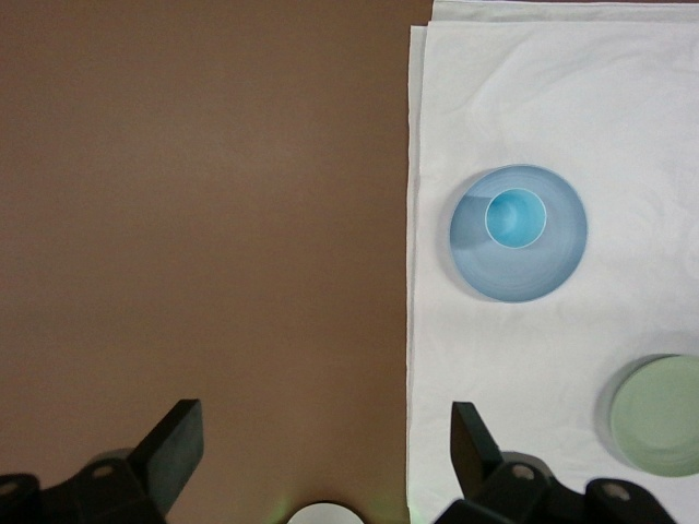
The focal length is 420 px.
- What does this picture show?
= It shows a blue plate with a small blue cup on it and a green dish on a white cloth, with black gripper fingers at the bottom edge.
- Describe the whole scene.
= The left side is a plain brown surface, and a white cloth covers the right side. On the cloth are a blue plate holding a light blue cup and, lower down, a pale green dish cut off by the edge of the view. Two black gripper fingers reach in from the bottom, with part of a white round object between them.
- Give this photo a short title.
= Dishes on a white cloth
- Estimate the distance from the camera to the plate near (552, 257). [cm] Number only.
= 61.7
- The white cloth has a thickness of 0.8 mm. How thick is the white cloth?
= The white cloth is 0.8 mm thick.
